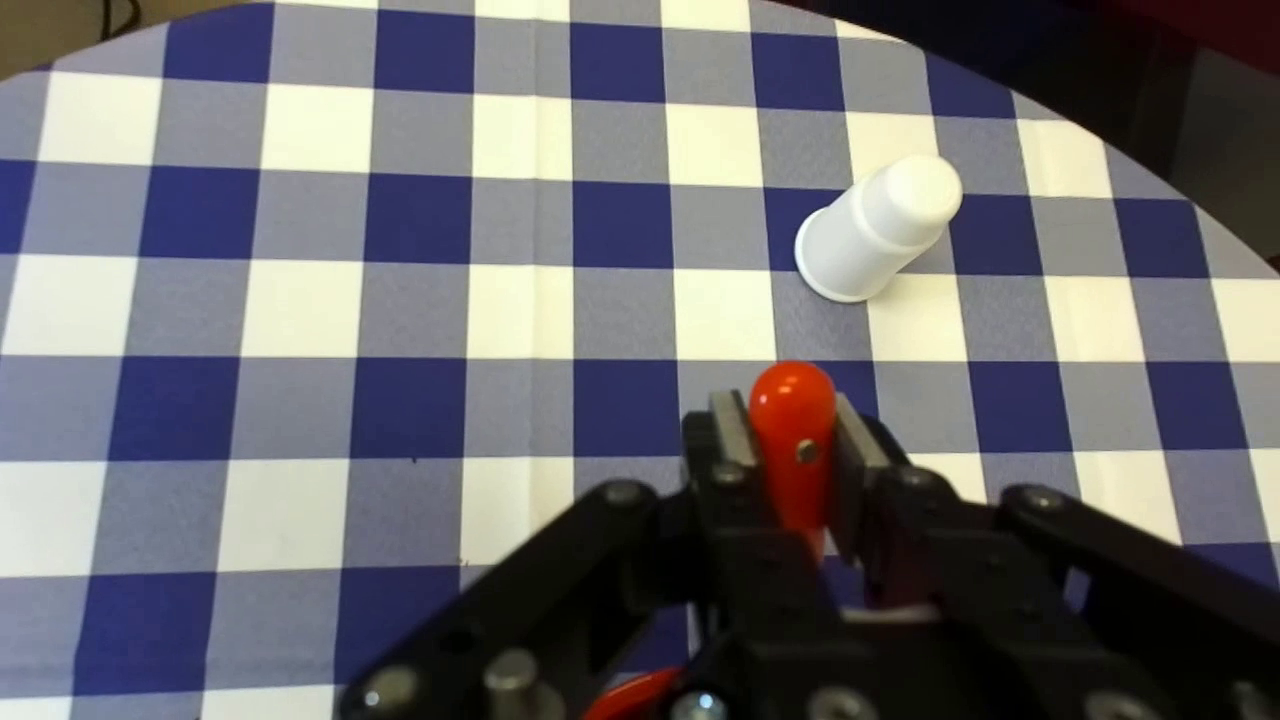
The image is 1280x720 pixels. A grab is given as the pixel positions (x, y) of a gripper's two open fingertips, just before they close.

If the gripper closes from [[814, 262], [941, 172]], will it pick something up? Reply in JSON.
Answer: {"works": true}

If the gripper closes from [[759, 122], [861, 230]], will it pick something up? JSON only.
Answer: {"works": false, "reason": "finger_hits_object"}

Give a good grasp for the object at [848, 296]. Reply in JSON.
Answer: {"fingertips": [[825, 174], [930, 282]]}

